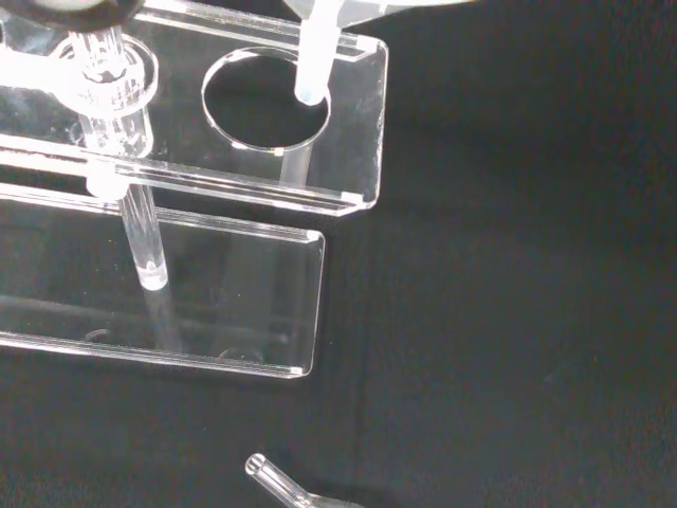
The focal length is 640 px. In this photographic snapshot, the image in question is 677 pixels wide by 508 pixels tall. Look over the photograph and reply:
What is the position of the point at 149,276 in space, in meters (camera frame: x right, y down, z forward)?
(-0.111, 0.013, 0.374)

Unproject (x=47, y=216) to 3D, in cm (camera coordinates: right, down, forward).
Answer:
(-18.2, -2.4, 40.2)

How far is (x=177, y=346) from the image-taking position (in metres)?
0.380

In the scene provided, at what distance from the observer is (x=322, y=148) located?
230 mm

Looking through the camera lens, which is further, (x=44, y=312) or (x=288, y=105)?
(x=288, y=105)

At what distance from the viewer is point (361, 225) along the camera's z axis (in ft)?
1.438

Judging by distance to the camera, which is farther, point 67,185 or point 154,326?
point 67,185

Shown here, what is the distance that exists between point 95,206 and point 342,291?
16.4 centimetres

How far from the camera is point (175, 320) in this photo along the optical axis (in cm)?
38.7

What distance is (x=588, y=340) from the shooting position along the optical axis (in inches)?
16.88

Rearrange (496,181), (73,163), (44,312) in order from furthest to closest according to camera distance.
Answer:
(496,181), (44,312), (73,163)

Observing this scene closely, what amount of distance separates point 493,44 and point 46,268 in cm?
38.0

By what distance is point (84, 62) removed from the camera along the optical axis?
0.215 metres

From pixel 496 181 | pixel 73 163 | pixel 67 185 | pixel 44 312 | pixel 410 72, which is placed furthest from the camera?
pixel 410 72

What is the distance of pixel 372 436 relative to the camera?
37.7 centimetres

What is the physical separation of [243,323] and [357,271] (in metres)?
0.082

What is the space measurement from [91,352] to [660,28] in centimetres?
53.9

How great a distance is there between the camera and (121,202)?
30.3 cm

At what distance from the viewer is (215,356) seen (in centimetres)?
38.2

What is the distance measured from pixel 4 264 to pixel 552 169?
378mm

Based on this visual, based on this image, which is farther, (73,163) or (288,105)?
(288,105)

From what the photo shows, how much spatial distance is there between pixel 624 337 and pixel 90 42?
0.372 m

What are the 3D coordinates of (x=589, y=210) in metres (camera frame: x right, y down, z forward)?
(0.182, -0.033, 0.476)
